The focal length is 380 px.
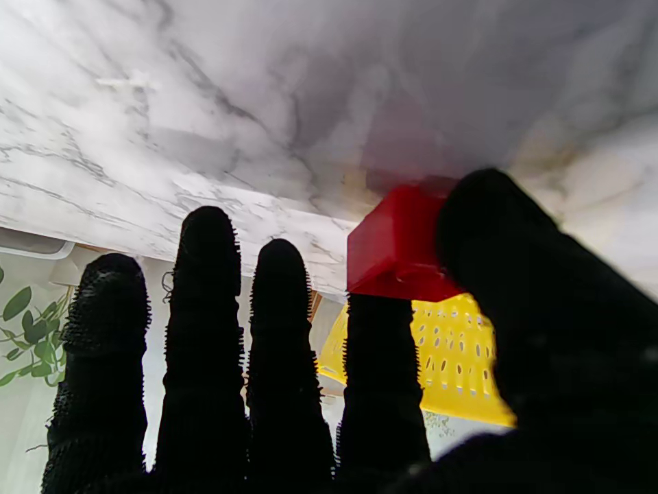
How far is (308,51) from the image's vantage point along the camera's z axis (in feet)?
0.201

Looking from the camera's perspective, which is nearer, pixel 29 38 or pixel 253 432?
pixel 29 38

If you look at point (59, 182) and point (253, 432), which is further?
point (59, 182)

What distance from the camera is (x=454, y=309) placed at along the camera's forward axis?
0.207 meters

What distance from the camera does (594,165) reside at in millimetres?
86

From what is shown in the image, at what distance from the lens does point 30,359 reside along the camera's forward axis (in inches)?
20.57

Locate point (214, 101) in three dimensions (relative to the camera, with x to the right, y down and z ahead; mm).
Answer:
(-25, -31, 79)

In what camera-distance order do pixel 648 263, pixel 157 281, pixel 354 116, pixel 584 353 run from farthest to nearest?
1. pixel 157 281
2. pixel 648 263
3. pixel 354 116
4. pixel 584 353

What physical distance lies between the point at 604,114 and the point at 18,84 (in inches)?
4.78

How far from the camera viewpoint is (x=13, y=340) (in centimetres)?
52.3

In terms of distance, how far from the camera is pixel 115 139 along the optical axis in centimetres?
10.4

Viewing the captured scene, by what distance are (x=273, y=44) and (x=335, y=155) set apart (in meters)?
0.039

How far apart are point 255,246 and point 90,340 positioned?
0.529 ft

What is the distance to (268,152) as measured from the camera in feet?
0.330

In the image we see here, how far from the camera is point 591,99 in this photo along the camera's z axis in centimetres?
6.5

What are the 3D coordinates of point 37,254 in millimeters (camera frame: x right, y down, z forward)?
(-485, 12, 563)

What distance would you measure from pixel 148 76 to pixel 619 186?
0.349 feet
